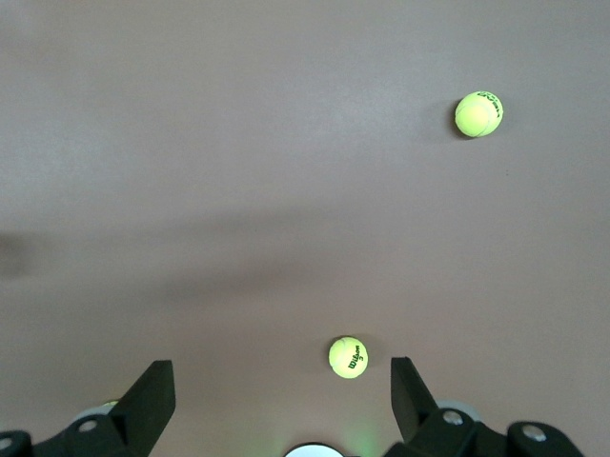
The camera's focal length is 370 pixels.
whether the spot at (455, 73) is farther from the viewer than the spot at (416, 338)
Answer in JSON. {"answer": false}
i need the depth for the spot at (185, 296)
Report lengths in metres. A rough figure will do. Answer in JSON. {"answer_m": 0.67}
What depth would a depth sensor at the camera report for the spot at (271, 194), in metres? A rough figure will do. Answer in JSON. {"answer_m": 0.63}
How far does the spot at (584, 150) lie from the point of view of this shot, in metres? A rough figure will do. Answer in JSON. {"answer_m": 0.60}
